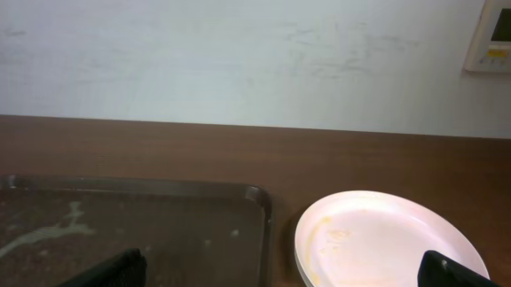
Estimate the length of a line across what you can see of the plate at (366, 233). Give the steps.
Actual size ≈ 19.2 cm
Opposite edges: (295, 255), (479, 255)
Size in the image = 479 - 295 = 184 px
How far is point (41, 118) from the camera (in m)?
0.624
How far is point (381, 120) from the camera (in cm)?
62.1
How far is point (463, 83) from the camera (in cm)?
57.8
